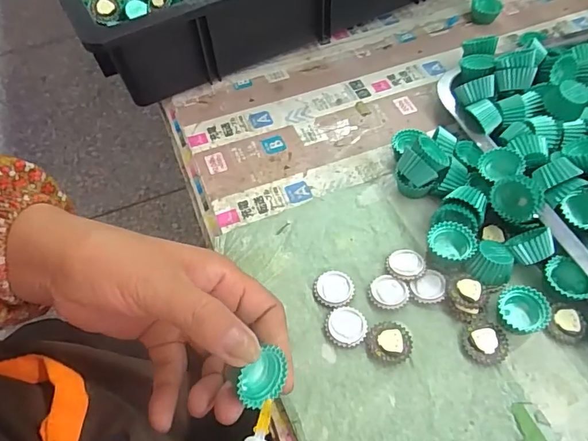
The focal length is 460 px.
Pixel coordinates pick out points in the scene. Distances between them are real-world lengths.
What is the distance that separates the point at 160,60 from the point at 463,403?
14.17 inches

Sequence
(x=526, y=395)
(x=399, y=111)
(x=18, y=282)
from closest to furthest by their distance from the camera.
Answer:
(x=18, y=282) → (x=526, y=395) → (x=399, y=111)

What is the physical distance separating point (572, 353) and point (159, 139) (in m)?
1.432

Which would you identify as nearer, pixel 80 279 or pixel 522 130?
pixel 80 279

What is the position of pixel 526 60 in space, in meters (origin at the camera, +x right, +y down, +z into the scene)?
(0.195, -0.135, 0.383)

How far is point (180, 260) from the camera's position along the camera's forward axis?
248 millimetres

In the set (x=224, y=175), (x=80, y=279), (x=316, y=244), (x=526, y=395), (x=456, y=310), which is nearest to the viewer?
(x=80, y=279)

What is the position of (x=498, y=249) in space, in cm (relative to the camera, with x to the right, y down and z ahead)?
(14.3, 2.0, 31.9)

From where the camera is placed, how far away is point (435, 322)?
31.0 centimetres

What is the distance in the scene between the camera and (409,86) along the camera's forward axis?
0.455 metres

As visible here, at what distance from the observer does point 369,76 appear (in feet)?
1.529

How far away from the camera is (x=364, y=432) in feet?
0.899

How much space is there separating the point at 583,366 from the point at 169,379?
0.846 ft

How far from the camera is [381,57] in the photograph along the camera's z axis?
0.486m

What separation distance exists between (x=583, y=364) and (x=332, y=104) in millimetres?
297

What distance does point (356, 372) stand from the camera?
0.293 metres

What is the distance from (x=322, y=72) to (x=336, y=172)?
0.451ft

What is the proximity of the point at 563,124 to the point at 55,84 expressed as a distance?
184.0 centimetres

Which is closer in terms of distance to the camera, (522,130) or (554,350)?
(554,350)

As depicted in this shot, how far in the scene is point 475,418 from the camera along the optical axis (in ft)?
0.906

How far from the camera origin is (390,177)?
0.385 metres

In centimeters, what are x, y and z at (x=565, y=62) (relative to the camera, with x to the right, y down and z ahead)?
(23.9, -13.9, 40.2)

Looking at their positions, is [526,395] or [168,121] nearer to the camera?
[526,395]
